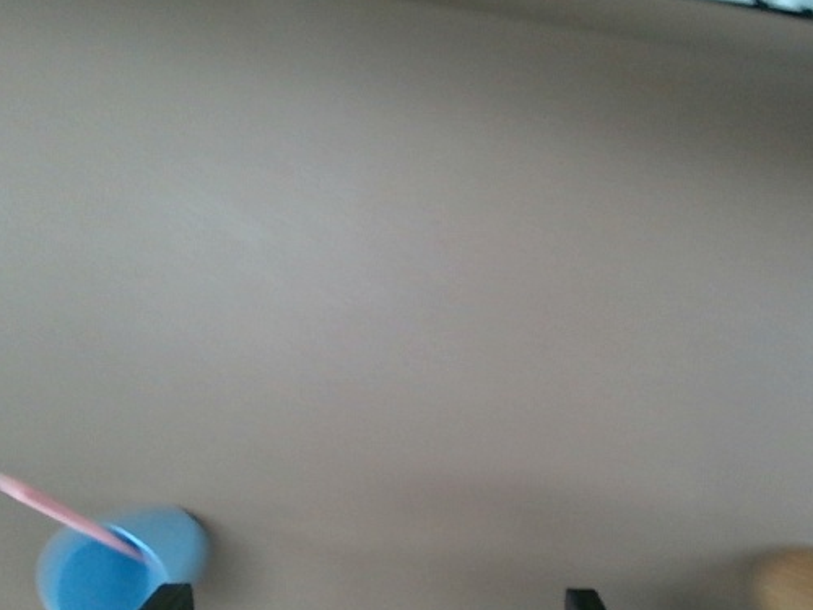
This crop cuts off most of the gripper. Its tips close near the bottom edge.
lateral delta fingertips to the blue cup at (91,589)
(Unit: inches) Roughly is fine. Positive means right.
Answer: -9
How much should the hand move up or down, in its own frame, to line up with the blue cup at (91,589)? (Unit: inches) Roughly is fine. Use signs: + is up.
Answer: -5
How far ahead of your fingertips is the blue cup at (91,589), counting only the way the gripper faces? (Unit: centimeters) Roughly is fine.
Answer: 26
